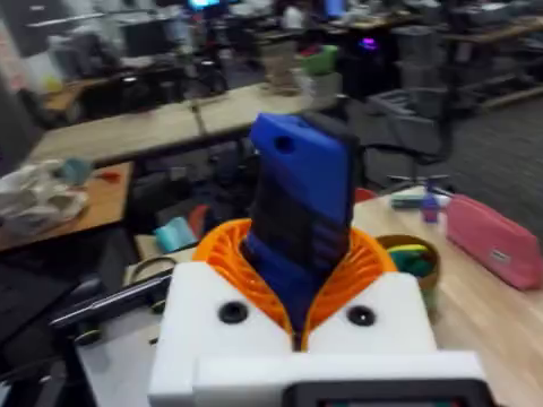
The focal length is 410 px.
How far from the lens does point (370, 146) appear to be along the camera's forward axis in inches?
93.89

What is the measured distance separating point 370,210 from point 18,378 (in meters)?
0.792

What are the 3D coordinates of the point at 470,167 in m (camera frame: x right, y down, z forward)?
(1.502, -0.270, 3.067)

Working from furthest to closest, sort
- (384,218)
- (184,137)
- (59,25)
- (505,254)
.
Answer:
(59,25)
(184,137)
(384,218)
(505,254)

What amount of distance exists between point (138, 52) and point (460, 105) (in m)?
3.081

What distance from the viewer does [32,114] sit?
8.913ft

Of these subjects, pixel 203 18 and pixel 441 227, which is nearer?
pixel 441 227

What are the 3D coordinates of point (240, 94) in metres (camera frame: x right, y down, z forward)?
(-0.209, -0.741, 2.803)

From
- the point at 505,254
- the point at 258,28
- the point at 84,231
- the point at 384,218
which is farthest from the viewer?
the point at 258,28

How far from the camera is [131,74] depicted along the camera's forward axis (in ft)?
11.724

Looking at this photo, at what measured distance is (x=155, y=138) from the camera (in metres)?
2.103

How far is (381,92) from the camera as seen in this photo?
4.782 meters

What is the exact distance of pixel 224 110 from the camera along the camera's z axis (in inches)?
98.61

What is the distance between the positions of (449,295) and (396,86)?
14.723 ft

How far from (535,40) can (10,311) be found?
5083mm

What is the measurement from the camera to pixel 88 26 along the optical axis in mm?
3835

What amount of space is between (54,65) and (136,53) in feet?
2.362

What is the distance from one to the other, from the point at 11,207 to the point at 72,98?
245.7 centimetres

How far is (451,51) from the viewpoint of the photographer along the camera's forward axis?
3700 mm

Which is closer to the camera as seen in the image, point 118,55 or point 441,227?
point 441,227

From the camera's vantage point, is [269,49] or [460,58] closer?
[269,49]

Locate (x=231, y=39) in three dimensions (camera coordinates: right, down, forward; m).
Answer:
(-0.482, -1.995, 4.999)

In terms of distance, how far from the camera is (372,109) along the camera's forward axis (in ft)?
13.829
